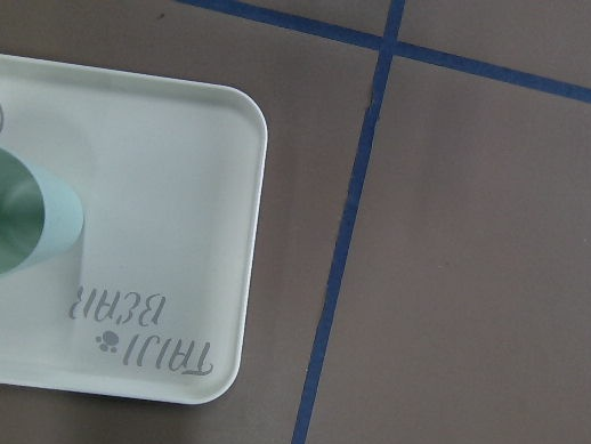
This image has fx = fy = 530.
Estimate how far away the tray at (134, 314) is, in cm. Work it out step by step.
Real size ≈ 22.4 cm
Edges: (72, 391), (109, 70)
Apparent size = √((109 − 72)² + (391 − 70)²) = 323 px
Depth = focal length × real size / apparent size = 530 × 22.4 / 323 = 36.8 cm
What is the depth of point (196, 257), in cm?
37.5
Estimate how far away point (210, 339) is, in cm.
37.9
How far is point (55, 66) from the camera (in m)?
0.357
